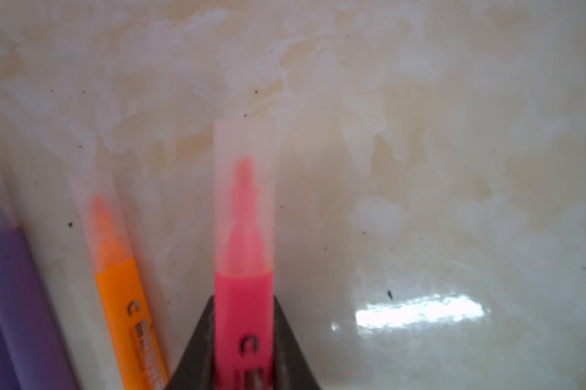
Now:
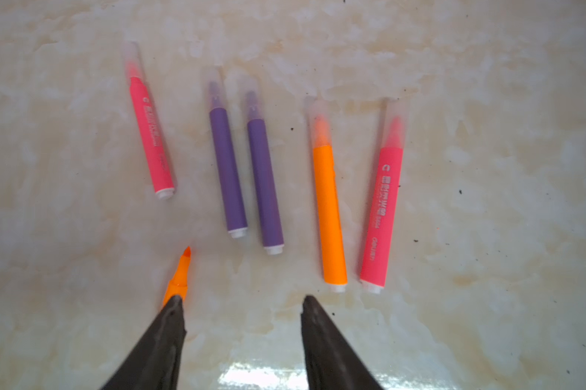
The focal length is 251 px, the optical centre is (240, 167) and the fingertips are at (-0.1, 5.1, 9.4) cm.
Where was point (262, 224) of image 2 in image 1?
out of view
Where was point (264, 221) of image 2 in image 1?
out of view
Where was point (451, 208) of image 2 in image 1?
[373, 330]
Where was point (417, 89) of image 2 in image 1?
[281, 82]
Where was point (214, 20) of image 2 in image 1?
out of view
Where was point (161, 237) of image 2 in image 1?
out of view
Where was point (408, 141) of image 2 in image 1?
[274, 209]
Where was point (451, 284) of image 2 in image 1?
out of view
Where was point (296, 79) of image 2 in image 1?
[56, 121]
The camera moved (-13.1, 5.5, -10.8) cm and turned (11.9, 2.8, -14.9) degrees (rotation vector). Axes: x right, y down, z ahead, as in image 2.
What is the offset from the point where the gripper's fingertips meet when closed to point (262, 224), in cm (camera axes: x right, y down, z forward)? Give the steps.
Match in image 1: out of view, so can't triangulate
Depth ≈ 18.7 cm
Right of the camera ≈ 1.7 cm
Down from the camera ≈ 4.0 cm
Offset = (right, down, depth) − fingertips = (1.7, 4.0, 18.7) − (-0.1, 5.1, 9.4) = (1.8, -1.1, 9.3) cm
Would closing now pinch that exact spot? no
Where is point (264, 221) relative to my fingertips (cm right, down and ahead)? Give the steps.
Match in image 1: out of view, so can't triangulate
Depth ≈ 18.6 cm
Right of the camera ≈ 1.8 cm
Down from the camera ≈ 3.8 cm
Offset = (right, down, depth) − fingertips = (1.8, 3.8, 18.6) − (-0.1, 5.1, 9.4) = (1.9, -1.3, 9.2) cm
Would closing now pinch that exact spot? no
